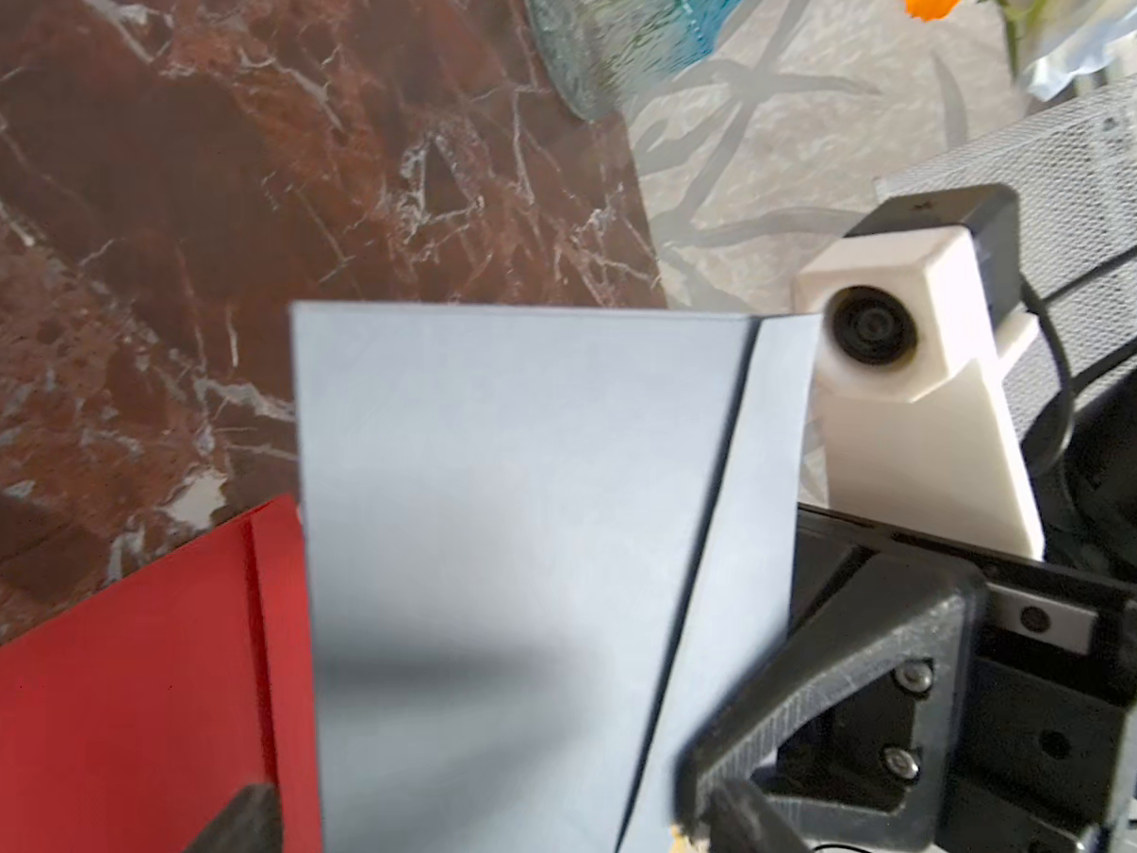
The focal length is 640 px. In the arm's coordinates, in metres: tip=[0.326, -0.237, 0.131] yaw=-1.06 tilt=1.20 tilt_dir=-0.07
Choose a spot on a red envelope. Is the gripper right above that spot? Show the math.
Red envelope: at (80, 749)
Going straight down, the gripper lands at: (464, 811)
Error right in the picture ≈ -0.009 m
Error up in the picture ≈ 0.009 m
Picture right, in the arm's axes = (cos(yaw), sin(yaw)) = (cos(-1.06), sin(-1.06)) = (0.489, -0.872)
Picture up, in the arm's axes = (-sin(yaw), cos(yaw)) = (0.872, 0.489)
Move = error right × picture right + error up × picture up = -0.009 × (0.489, -0.872) + 0.009 × (0.872, 0.489) = (0.003, 0.012) m
Target = tip + move = (0.326, -0.237) + (0.003, 0.012) = (0.329, -0.225) m
Length of the move = √(0.003² + 0.012²) = 0.012 m
Lined up (within 0.02 m)? 0.012 < 0.02, so yes
